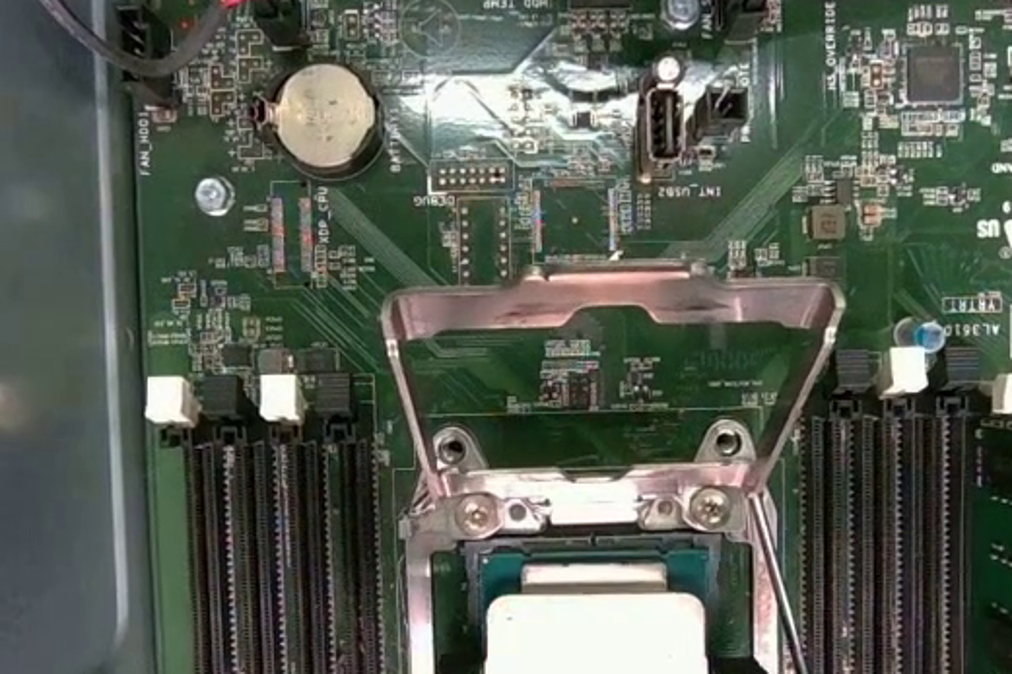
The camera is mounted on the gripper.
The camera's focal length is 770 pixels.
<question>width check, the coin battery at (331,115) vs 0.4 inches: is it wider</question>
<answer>yes</answer>
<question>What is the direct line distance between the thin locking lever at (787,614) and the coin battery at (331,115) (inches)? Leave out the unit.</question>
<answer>5.3</answer>
